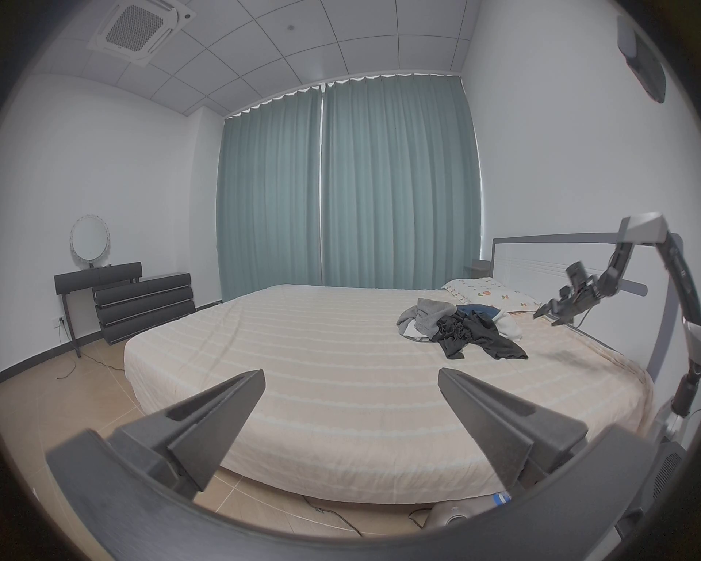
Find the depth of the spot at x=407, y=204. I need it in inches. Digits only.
70.2
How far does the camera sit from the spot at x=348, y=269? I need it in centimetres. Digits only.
201.9
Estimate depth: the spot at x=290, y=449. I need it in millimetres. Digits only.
278
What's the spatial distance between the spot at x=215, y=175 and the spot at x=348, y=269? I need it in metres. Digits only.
2.400
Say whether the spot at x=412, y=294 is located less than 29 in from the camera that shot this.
no
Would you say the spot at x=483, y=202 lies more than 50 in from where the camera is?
yes
